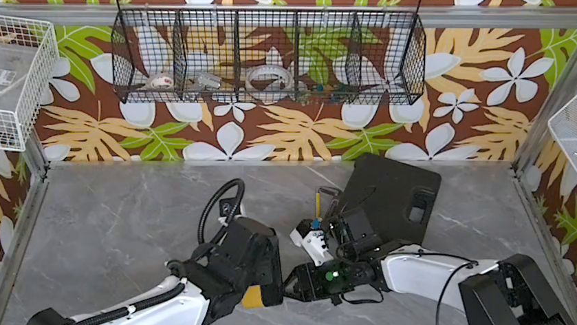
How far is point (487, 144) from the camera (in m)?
1.228
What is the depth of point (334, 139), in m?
1.213
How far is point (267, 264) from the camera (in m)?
0.815
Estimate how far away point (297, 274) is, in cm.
90.1
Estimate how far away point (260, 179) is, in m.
1.202
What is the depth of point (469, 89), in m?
1.104
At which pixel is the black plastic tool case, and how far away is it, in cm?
(385, 200), 108.5 cm
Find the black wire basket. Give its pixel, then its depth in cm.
(179, 47), 98.4 cm
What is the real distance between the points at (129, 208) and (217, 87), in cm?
35.8
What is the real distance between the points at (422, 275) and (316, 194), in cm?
53.1
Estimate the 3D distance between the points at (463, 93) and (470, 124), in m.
0.096
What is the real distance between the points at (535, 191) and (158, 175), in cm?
91.8
